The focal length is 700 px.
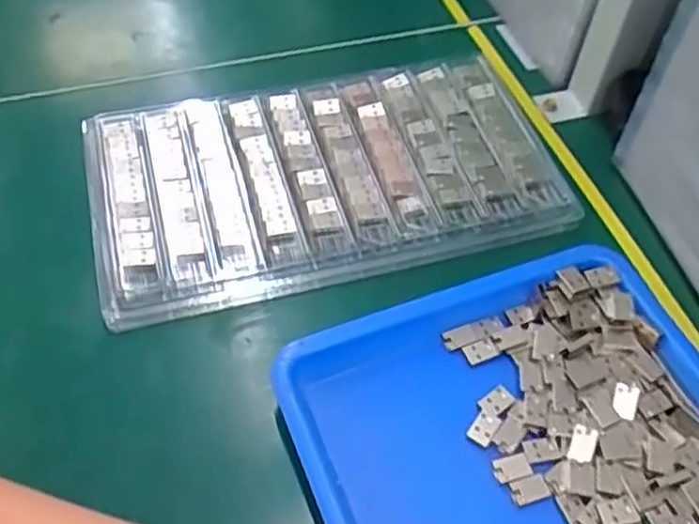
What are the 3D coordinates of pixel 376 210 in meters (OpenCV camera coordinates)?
(0.017, -0.032, 0.438)

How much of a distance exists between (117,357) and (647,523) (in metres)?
0.28

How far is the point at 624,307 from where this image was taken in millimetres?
392

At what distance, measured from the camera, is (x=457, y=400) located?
37.2 centimetres

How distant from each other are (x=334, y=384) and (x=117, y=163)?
20.7cm

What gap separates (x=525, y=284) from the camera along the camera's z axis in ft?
1.32

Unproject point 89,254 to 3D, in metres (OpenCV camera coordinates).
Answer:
(-0.156, -0.004, 0.423)

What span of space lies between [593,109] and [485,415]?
0.26 metres

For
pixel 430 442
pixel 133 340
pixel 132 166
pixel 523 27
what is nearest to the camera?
pixel 430 442

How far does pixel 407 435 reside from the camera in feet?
1.18

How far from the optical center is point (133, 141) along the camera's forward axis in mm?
466

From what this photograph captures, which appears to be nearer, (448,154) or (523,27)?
(448,154)

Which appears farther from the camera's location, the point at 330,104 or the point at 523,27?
the point at 523,27

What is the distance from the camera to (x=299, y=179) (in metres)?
0.45

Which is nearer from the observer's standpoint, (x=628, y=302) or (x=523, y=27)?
(x=628, y=302)

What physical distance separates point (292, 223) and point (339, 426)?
133 millimetres

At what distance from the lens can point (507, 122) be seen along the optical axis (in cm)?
48.6

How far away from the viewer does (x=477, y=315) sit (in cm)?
40.1

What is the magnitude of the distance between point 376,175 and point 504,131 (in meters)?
0.10

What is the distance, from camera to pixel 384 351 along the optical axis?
383 mm

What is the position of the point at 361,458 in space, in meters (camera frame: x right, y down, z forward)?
(0.006, 0.098, 0.351)

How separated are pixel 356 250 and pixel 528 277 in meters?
0.10

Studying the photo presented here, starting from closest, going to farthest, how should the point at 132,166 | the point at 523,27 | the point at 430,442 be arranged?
1. the point at 430,442
2. the point at 132,166
3. the point at 523,27
